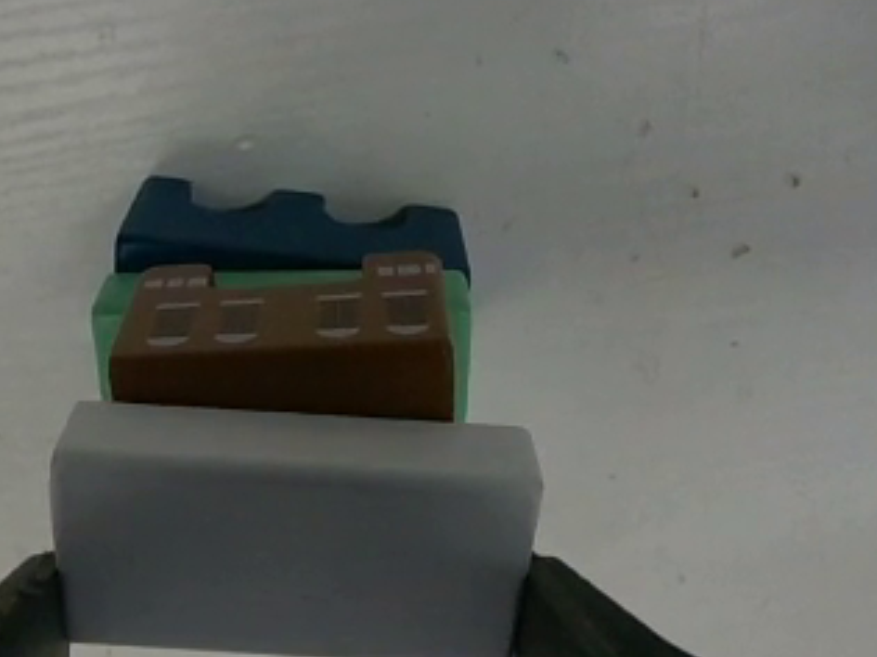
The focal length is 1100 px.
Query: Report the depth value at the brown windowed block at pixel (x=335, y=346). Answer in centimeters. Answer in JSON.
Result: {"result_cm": 14.4}
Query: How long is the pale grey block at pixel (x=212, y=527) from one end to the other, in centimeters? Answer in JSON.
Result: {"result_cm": 5.9}
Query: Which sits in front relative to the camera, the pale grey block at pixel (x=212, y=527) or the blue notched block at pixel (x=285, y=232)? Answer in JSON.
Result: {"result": "pale grey block"}
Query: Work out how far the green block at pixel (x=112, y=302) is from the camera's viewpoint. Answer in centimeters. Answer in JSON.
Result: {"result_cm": 16.9}
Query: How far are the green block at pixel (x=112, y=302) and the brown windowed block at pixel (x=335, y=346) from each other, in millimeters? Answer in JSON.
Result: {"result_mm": 43}
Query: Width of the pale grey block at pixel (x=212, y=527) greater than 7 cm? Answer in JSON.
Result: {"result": false}
